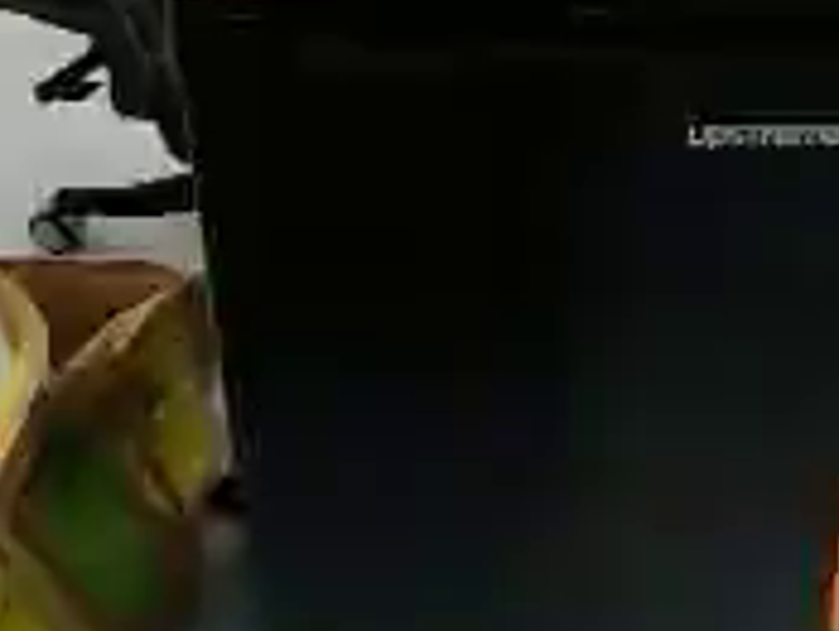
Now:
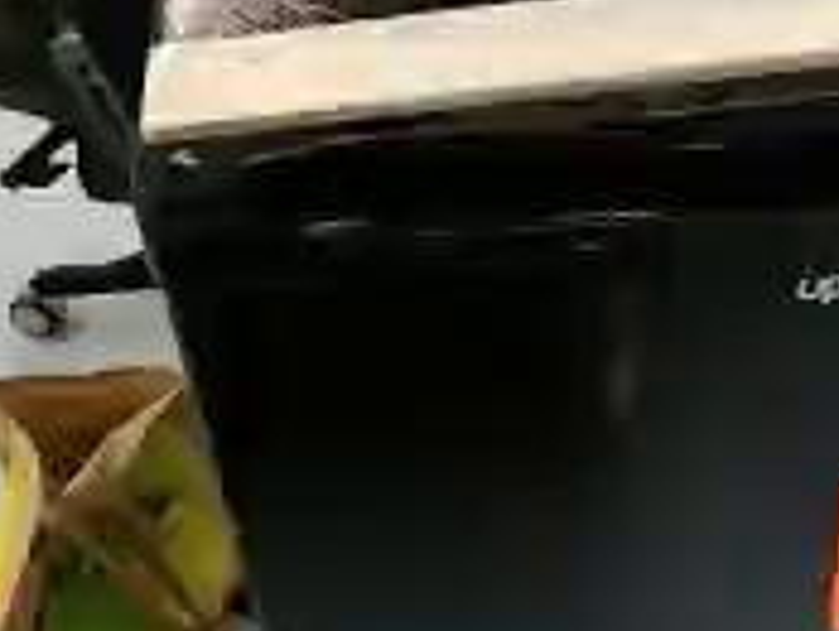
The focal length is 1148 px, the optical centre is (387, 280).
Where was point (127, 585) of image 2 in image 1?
[116, 463]
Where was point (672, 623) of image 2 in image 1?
[577, 452]
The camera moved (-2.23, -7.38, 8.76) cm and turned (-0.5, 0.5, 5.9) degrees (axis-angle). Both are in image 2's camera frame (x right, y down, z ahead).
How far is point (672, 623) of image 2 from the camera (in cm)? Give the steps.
In image 1: (577, 452)
Lens distortion: small
Corrected for the turn = (577, 452) rotated by (0.5, -0.5, -5.9) degrees = (583, 422)
Shift in y = 422 - 623 = -201 px
Pixels from centre = 422 - 280 = 142 px
Depth = (focal length * move down - pixels from centre * move ahead) / shift = (1148 * (-7.38) - 142 * 8.76) / (-201) = (-8472.24 - 1243.92) / (-201) = -9716.16 / (-201) = 48.3 cm
